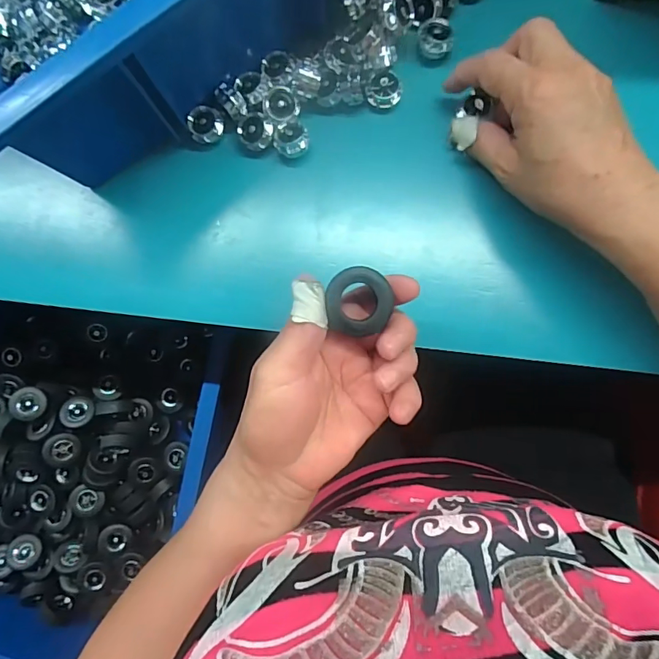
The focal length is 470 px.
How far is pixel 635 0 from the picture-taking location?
34.1 centimetres

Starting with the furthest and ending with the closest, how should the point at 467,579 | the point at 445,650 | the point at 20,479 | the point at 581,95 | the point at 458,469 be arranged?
the point at 20,479
the point at 458,469
the point at 581,95
the point at 467,579
the point at 445,650

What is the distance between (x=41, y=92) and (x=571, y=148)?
10.69 inches

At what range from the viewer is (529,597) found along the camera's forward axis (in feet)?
0.639

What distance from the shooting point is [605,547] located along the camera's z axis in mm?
215

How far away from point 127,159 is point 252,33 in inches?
4.90

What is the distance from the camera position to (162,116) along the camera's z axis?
11.77 inches

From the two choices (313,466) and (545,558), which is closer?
(545,558)

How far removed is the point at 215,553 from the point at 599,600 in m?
0.187

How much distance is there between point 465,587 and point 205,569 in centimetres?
14.2

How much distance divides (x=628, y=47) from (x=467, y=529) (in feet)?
1.220

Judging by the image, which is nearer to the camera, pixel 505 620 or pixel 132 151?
pixel 505 620

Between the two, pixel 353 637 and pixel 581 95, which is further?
pixel 581 95

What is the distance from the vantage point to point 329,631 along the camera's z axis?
0.627ft

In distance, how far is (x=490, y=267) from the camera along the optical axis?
1.030 ft

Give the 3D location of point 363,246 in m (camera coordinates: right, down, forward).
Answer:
(0.024, -0.057, 0.324)

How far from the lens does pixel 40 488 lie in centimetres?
51.6

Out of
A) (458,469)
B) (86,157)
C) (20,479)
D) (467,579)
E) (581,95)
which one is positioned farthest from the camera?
(20,479)

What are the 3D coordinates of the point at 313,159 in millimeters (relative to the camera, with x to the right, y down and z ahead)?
(-12, -121, 333)

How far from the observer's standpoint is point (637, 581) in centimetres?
19.5

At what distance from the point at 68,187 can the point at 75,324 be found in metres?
0.239

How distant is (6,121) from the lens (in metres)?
0.228

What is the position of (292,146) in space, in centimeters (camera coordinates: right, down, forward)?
(-2.5, -12.6, 31.9)
